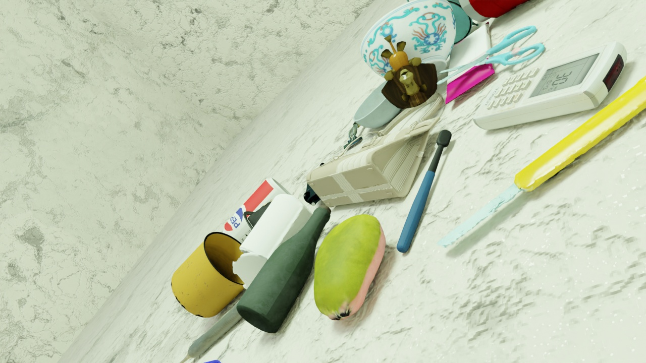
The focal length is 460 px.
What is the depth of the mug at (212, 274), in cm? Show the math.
Edges: (240, 243), (183, 307)
Real size ≈ 13.6 cm
Apparent size = √((240 − 183)² + (307 − 243)²) = 86 px
Depth = focal length × real size ÷ apparent size = 460 × 13.6 ÷ 86 = 72.7 cm
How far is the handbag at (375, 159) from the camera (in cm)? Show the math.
Edges: (312, 189), (443, 102)
Real size ≈ 21.1 cm
Apparent size = √((443 − 312)² + (189 − 102)²) = 157 px
Depth = focal length × real size ÷ apparent size = 460 × 21.1 ÷ 157 = 61.8 cm
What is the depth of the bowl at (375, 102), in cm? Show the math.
Edges: (386, 82), (355, 122)
Real size ≈ 8.5 cm
Apparent size = √((386 − 355)² + (122 − 82)²) = 51 px
Depth = focal length × real size ÷ apparent size = 460 × 8.5 ÷ 51 = 76.7 cm
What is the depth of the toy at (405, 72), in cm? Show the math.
Edges: (402, 41), (402, 109)
Real size ≈ 9.1 cm
Apparent size = 109 − 41 = 68 px
Depth = focal length × real size ÷ apparent size = 460 × 9.1 ÷ 68 = 61.6 cm
